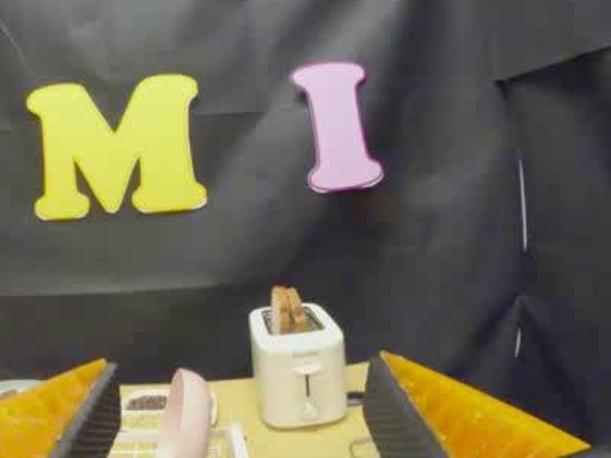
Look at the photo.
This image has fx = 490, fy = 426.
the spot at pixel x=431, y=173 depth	104.8cm
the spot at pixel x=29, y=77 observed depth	82.9cm
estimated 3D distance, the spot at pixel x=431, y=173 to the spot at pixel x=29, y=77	87.6cm
